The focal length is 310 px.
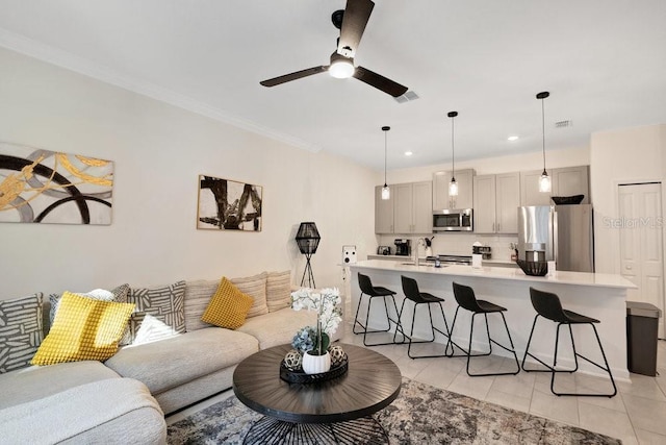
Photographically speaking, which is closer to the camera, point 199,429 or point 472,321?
point 199,429

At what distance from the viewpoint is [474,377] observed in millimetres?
3049

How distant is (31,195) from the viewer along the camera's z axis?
251cm

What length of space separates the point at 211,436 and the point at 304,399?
2.99ft

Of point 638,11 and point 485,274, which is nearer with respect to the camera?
point 638,11

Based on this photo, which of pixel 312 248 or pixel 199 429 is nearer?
pixel 199 429

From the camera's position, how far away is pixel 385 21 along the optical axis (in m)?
2.19

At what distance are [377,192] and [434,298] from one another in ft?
11.9

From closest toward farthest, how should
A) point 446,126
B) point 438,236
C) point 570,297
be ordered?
point 570,297 < point 446,126 < point 438,236

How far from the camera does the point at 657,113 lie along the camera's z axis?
3.68m

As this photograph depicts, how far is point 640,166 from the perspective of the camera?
407 centimetres

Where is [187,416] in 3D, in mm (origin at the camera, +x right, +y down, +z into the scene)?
(-1094, 1459, 2371)

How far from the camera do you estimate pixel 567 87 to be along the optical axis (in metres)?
3.09

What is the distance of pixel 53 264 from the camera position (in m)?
2.59

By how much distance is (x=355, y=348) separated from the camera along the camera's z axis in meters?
2.48

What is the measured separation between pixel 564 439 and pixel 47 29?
15.3 ft

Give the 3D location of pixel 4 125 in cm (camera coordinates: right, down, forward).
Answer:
(-251, -74, 240)

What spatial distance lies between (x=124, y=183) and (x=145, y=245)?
62 centimetres

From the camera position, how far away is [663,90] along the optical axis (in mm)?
3150

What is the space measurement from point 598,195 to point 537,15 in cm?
332

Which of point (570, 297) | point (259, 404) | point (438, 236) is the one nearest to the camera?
point (259, 404)

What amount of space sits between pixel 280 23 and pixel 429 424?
3.06 m

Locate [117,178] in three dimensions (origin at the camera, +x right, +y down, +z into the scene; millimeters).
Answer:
(-2035, -412, 2965)
